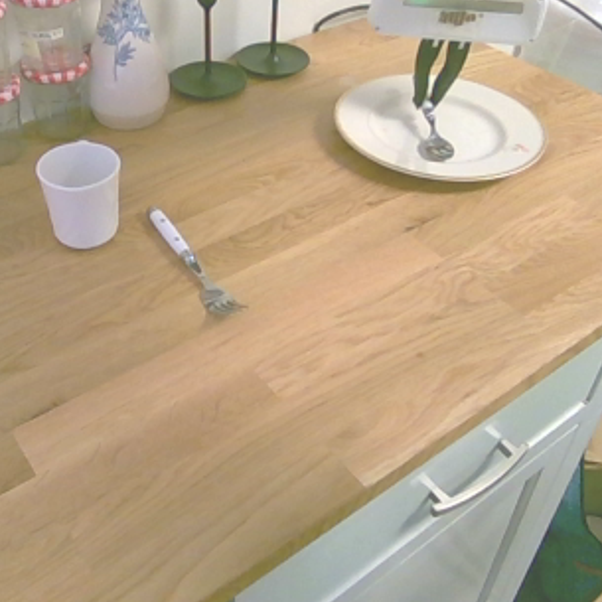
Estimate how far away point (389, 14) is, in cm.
88.1
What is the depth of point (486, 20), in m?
0.89
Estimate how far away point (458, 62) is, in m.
0.93
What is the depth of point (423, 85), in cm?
94.6
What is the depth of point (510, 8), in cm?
88.0
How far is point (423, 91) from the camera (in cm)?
95.1
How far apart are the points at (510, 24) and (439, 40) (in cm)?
7.9
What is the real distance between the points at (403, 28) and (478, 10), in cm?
8.4
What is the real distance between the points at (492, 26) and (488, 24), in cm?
0.6
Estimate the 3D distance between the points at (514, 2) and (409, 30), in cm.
11.8
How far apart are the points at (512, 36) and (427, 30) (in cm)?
10.0
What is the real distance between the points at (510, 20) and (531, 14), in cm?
2.4
